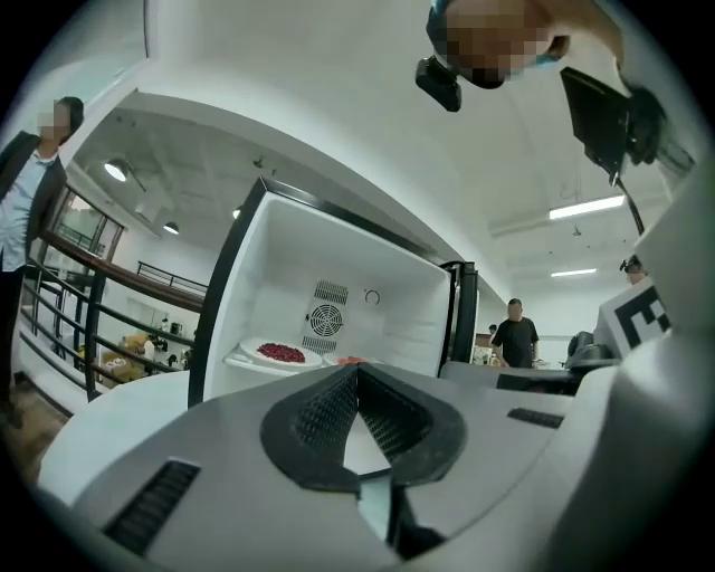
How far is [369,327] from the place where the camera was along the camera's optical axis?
46.0 cm

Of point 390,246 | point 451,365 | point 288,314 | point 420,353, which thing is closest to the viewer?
point 451,365

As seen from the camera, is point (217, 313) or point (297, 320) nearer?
point (217, 313)

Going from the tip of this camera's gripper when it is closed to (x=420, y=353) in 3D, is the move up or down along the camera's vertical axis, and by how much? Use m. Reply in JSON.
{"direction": "down", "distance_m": 0.099}

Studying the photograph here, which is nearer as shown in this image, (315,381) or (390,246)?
(315,381)

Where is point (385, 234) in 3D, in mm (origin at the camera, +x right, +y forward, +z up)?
(51, 271, 79)

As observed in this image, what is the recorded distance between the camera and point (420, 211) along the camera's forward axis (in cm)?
151.6

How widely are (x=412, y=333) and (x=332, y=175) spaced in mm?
1276

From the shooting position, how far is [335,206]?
0.24 meters

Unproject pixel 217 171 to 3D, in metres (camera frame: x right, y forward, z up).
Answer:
(-2.329, 2.081, 1.870)

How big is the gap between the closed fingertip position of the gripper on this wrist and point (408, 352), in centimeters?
29.5

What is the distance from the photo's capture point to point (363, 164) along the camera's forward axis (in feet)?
3.91

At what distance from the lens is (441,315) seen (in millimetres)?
313

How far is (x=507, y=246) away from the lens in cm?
301.4

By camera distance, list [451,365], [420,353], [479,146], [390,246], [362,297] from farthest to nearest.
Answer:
[479,146] → [362,297] → [420,353] → [390,246] → [451,365]

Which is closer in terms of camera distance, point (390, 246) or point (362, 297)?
point (390, 246)

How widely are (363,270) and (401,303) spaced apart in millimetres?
134

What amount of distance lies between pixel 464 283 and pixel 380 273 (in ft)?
0.60

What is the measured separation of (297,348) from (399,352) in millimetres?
235

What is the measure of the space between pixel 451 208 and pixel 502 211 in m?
1.82

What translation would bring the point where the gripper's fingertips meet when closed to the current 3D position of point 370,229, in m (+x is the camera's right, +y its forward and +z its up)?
(0.016, 0.150, 0.136)

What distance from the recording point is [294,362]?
240 mm

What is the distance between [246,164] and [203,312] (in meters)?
3.00

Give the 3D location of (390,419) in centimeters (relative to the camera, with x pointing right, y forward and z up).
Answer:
(1.9, 7.4, -7.3)

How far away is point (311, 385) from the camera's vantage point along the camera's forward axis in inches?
2.96

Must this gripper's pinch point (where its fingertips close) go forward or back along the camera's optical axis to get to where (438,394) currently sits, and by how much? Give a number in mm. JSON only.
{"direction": "back", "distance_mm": 47}

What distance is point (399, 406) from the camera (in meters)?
0.07
